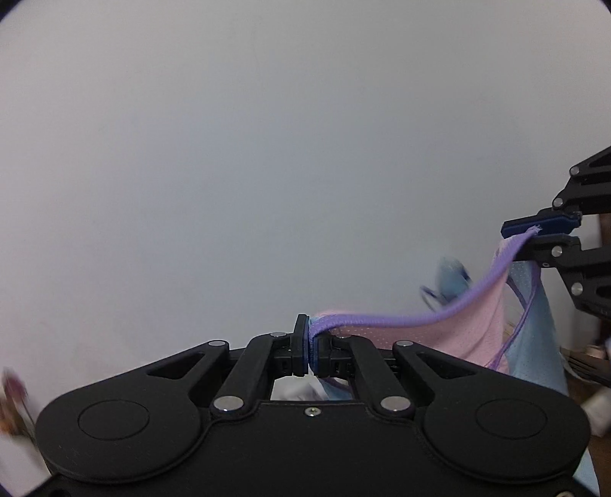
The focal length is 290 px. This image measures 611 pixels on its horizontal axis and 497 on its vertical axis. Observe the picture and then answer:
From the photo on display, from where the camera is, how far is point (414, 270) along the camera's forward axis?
2.069 ft

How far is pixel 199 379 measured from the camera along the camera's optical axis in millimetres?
67

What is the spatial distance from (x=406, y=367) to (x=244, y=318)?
51.0 centimetres

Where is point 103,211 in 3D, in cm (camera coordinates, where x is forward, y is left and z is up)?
(47.4, 43.4, 8.4)

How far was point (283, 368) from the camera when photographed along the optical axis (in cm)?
9.8

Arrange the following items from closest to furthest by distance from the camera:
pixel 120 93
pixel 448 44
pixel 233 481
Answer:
1. pixel 233 481
2. pixel 120 93
3. pixel 448 44

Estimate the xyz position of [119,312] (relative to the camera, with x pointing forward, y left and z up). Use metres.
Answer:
(0.490, 0.403, -0.127)

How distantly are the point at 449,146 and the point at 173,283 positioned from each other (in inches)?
28.74

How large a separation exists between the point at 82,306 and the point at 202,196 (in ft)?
1.220

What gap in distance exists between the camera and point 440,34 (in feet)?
2.137

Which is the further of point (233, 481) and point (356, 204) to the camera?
point (356, 204)

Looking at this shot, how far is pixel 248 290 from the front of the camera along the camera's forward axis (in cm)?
55.1

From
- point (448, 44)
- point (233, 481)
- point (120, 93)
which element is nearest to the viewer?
point (233, 481)

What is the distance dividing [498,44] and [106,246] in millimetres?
1445

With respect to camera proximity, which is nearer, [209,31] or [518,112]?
[209,31]

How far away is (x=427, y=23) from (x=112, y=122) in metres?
0.949

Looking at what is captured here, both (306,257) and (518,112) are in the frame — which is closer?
(306,257)

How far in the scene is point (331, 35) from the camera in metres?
0.572

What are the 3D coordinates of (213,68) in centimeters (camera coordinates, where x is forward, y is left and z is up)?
(51.4, 22.1, 41.1)

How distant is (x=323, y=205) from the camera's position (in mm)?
578

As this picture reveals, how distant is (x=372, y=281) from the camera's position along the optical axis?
23.93 inches

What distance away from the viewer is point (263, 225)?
55.3cm

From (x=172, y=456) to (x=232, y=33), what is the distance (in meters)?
0.759
